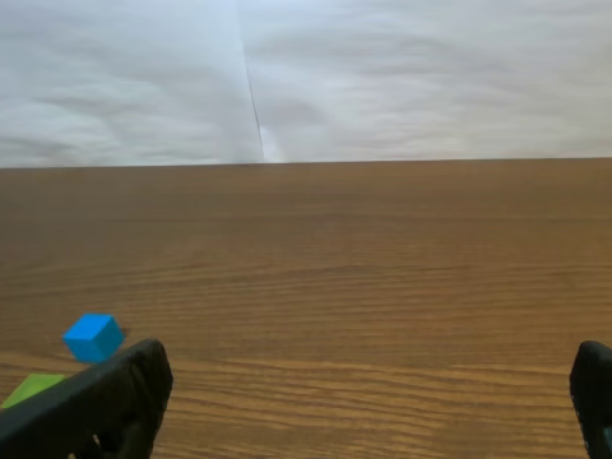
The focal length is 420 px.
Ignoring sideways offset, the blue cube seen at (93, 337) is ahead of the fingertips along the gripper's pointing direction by 6.5 inches.
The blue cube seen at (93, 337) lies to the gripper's left.
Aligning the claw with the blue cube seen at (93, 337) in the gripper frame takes 8.5 inches to the left and 5.8 inches down.
